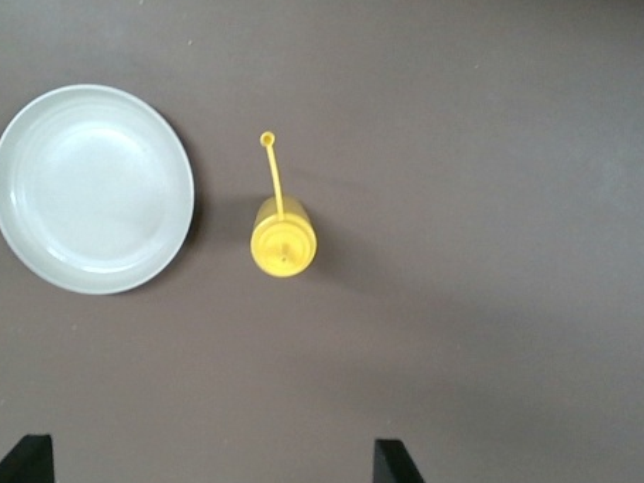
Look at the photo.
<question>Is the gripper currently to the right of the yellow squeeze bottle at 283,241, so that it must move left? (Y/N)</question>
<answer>N.</answer>
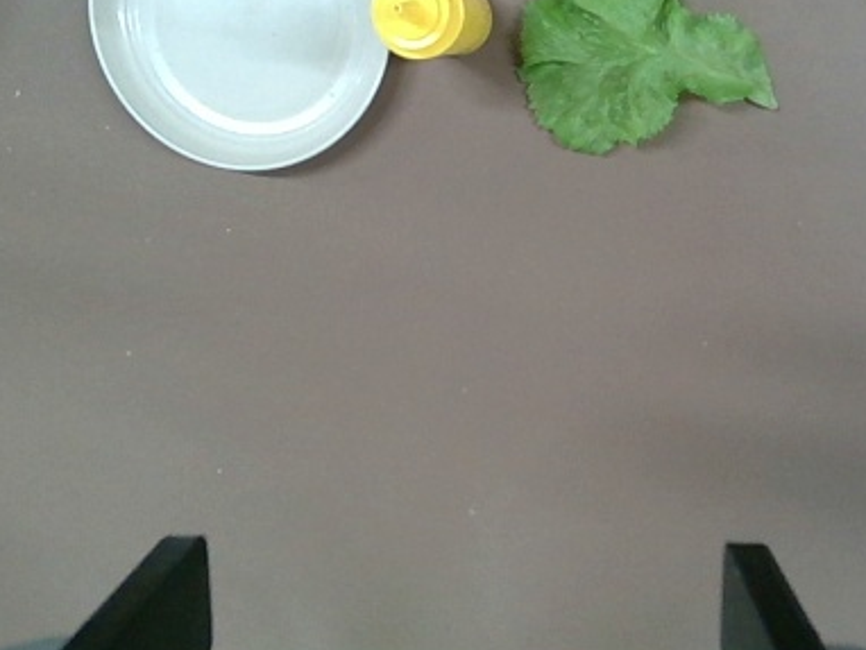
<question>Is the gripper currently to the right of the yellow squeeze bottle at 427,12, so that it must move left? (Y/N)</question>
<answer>Y.</answer>
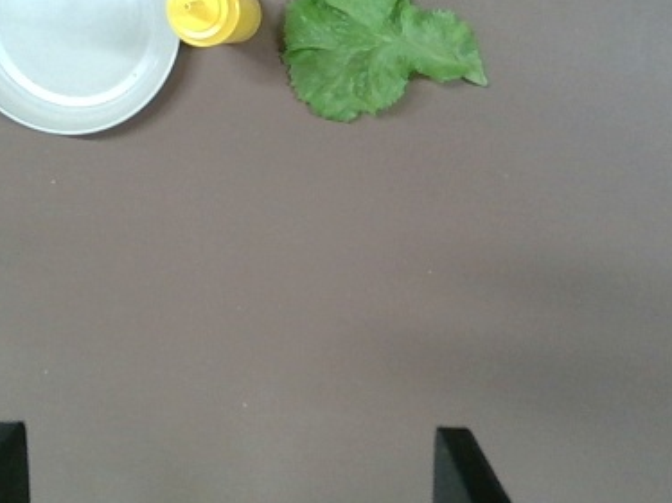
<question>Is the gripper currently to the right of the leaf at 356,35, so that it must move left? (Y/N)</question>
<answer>N.</answer>
